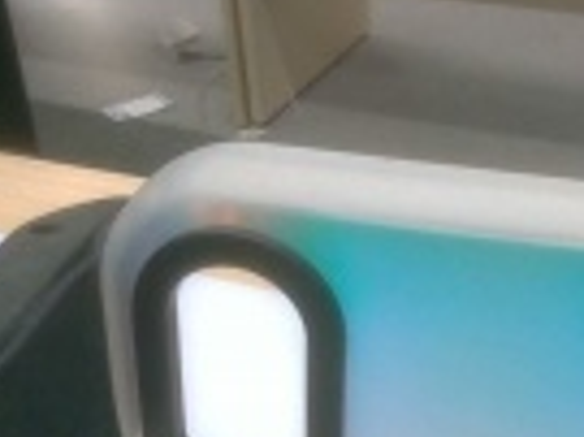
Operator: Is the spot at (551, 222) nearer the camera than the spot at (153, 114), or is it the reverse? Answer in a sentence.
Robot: The spot at (551, 222) is the nearer one.
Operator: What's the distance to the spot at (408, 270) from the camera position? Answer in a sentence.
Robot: Its depth is about 75 millimetres.
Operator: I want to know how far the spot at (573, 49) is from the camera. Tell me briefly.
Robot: Approximately 2236 millimetres.
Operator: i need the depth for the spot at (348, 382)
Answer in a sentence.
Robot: I'd estimate 81 millimetres.
